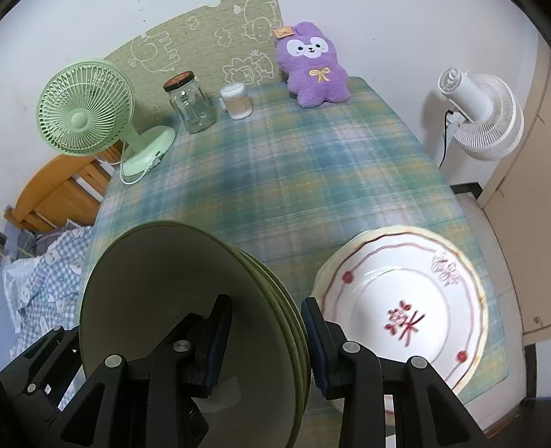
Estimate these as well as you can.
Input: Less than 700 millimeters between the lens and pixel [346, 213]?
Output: Yes
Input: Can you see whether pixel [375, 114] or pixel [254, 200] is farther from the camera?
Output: Pixel [375, 114]
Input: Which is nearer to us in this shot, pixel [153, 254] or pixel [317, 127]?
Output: Pixel [153, 254]
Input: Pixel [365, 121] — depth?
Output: Roughly 396 millimeters
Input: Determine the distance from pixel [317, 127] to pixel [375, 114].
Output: Roughly 133 millimeters
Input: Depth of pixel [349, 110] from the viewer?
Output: Roughly 422 millimeters
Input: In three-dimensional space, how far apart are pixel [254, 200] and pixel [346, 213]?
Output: Roughly 135 millimeters
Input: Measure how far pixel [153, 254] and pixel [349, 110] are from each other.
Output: Roughly 460 millimeters
